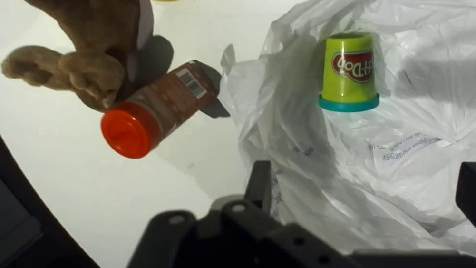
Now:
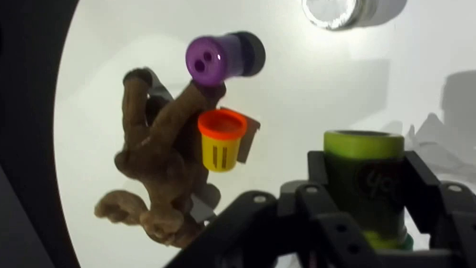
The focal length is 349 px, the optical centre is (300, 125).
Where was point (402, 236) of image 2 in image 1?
moved
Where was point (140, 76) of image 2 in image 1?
out of view
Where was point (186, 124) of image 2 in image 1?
out of view
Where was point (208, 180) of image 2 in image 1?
[155, 31]
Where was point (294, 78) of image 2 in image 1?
out of view
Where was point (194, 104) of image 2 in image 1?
out of view
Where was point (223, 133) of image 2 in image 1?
out of view
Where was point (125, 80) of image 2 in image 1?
out of view
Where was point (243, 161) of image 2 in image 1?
out of view
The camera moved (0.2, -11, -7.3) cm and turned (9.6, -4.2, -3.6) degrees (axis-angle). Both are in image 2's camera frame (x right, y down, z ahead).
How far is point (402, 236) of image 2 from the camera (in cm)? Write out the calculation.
Match in image 1: it moved, so can't triangulate
Estimated depth ~ 14.9 cm
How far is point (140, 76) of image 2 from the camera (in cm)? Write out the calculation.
Match in image 1: out of view, so can't triangulate
Estimated depth ~ 40.1 cm
